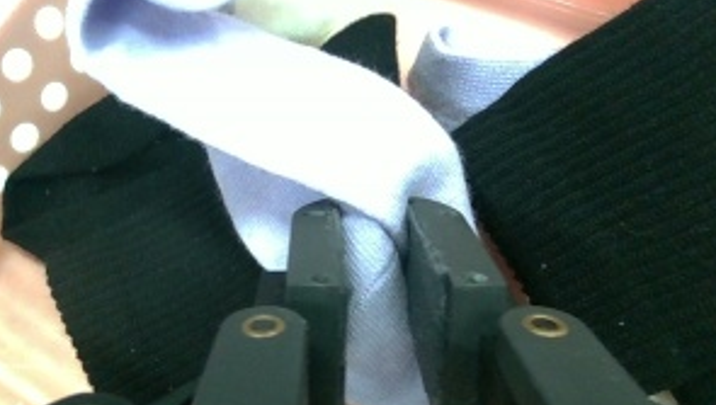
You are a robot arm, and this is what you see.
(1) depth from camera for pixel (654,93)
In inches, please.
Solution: Approximately 4.4 inches.
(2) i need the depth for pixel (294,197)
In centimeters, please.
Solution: Approximately 10.9 centimeters.
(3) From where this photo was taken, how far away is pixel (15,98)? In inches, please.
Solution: Approximately 5.6 inches.
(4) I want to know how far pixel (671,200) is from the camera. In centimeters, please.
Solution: Approximately 10.6 centimeters.
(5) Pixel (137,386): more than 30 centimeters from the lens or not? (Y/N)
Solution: N.
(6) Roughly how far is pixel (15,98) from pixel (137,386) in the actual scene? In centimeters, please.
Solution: Approximately 8.8 centimeters.
